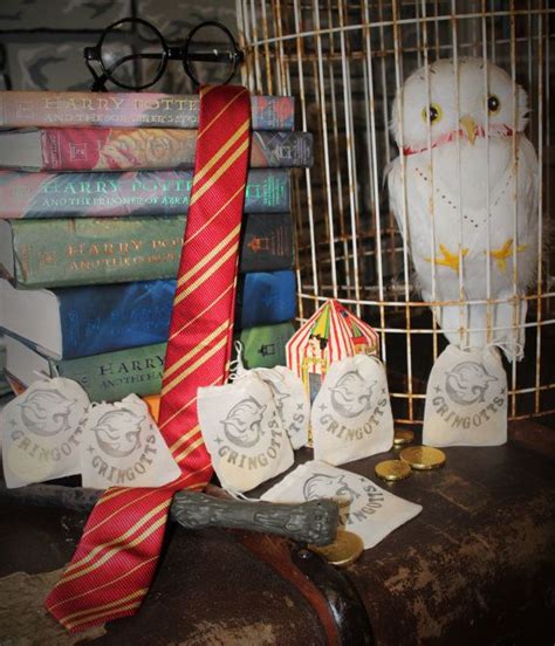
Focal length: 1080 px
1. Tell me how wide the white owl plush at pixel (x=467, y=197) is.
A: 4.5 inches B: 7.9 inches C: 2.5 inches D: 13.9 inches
A
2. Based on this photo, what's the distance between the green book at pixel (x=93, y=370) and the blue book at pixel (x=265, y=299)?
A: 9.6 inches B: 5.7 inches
B
